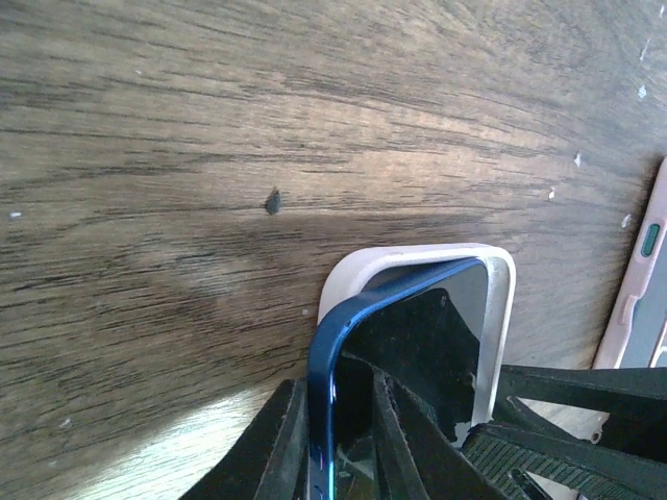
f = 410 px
(1) From where this photo was taken, how far away is the spot at pixel (293, 122)? Tell me briefly.
Solution: Close to 0.092 m.
(2) Judge whether the spot at pixel (507, 358) lies more than 0.34 m away from the camera. (Y/N)
Solution: N
(3) distance camera the spot at pixel (633, 325)
Tell me briefly.
Solution: About 0.233 m from the camera.
(4) Can you estimate how far the spot at pixel (633, 325) is from the spot at pixel (524, 95)? Tell me briefly.
Solution: About 0.170 m.
